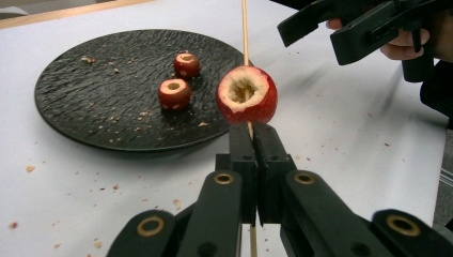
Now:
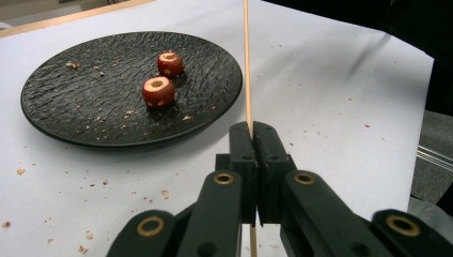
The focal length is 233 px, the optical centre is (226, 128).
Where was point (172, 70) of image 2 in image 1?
[188, 71]
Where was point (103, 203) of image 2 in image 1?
[112, 210]
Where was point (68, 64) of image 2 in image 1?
[84, 59]
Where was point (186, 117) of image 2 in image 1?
[202, 123]
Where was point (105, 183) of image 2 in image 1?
[115, 188]
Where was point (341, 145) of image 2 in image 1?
[360, 163]
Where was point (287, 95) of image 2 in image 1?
[305, 106]
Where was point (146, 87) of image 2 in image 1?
[163, 89]
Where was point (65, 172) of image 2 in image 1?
[75, 173]
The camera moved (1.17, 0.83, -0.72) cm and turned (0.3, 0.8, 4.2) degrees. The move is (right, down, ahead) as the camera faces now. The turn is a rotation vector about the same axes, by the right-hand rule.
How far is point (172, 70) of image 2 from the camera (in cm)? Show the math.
Match in image 1: (188, 71)
Lens distortion: small
Without the rotation = (188, 71) rotated by (-0.3, -0.8, -4.2) degrees = (181, 75)
Parallax in x = 181 − 172 = 9 px, too small to triangulate
Depth by eye ≈ 25.7 cm
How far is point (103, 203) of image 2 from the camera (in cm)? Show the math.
Match in image 1: (112, 210)
Lens distortion: small
Without the rotation = (112, 210) rotated by (-0.3, -0.8, -4.2) degrees = (114, 220)
Parallax in y = 220 − 203 = 17 px
Pixels from centre = 220 − 128 = 92 px
Depth = (focal length × move down − pixels from centre × move ahead) ÷ parallax = (233 × 0.83 − 92 × (-0.72)) ÷ 17 = (193.39 − (-66.24)) ÷ 17 = 259.63 ÷ 17 = 15.3 cm
